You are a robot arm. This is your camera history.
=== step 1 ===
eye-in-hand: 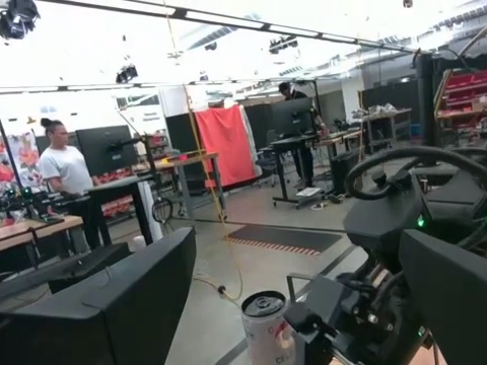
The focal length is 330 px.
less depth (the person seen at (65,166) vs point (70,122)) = person seen at (65,166)
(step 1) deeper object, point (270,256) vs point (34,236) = point (270,256)
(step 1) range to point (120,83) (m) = 5.08
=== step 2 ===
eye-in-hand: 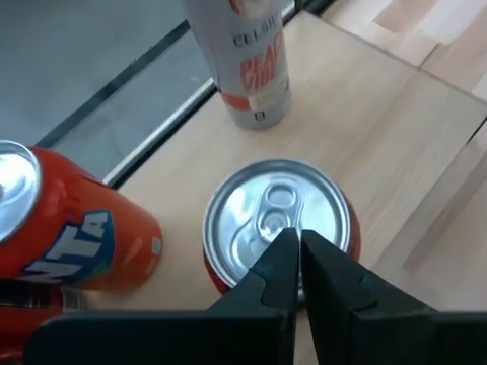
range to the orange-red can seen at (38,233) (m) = 0.15
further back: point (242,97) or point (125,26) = point (125,26)
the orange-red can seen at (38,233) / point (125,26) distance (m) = 1.84
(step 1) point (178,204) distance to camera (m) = 4.96
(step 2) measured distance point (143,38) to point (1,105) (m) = 0.76
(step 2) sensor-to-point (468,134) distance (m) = 0.24
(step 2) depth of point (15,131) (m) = 1.58
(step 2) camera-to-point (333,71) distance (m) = 0.29
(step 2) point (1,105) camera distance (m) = 1.67
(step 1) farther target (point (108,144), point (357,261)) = point (108,144)
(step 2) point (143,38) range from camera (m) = 1.66
